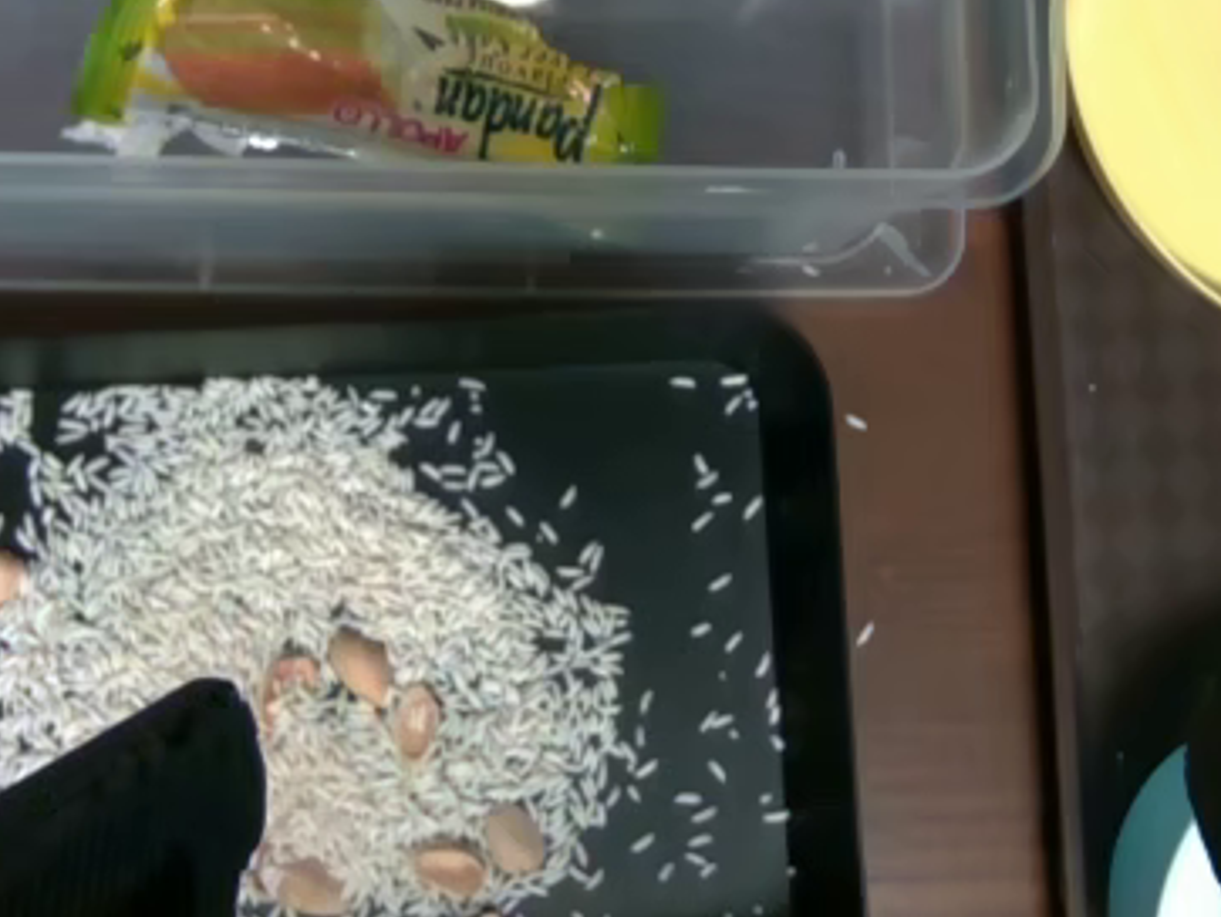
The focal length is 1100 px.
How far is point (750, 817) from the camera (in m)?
0.290
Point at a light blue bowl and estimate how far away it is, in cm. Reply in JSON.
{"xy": [1165, 898], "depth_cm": 28.1}
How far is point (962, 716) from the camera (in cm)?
30.3
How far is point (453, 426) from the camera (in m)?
0.290
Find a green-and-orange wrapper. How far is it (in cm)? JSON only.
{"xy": [258, 42], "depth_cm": 25.8}
